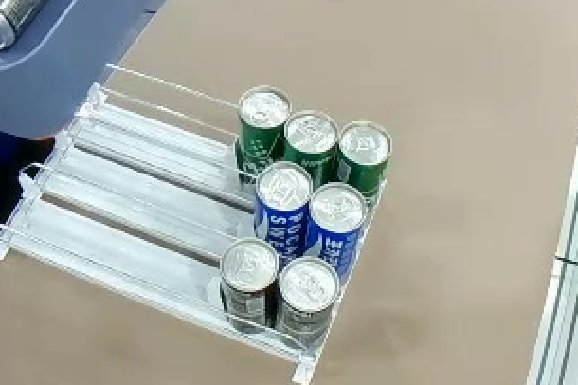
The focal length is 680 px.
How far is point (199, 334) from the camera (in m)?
0.688
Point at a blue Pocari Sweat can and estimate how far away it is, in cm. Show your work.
Pixel: (338, 205)
Edges: (308, 222), (359, 236)
Apparent size = √((359 − 308)² + (236 − 222)²) = 53 px
Physical size ≈ 4.7 cm
Depth = focal length × physical size / apparent size = 680 × 4.7 / 53 = 60.3 cm
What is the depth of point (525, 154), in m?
0.831
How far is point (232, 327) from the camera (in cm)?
67.8
